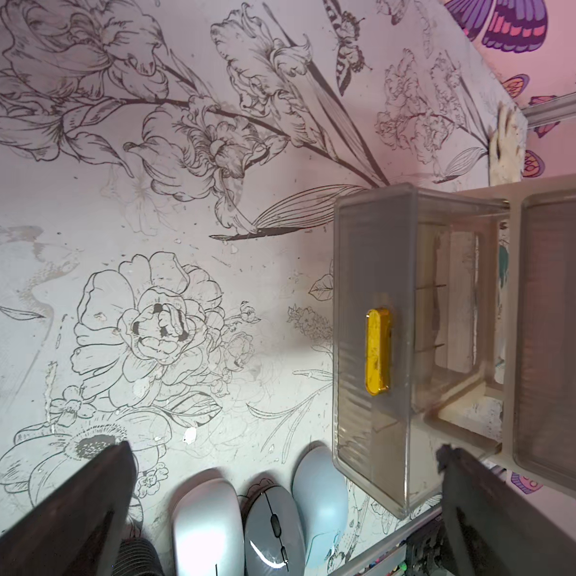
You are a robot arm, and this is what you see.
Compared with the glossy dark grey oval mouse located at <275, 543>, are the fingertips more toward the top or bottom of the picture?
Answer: top
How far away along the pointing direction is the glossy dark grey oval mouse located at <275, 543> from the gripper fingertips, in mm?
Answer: 93
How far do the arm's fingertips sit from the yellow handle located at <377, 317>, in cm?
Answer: 11.7
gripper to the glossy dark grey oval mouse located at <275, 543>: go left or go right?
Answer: left
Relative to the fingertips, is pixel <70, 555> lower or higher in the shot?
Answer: lower
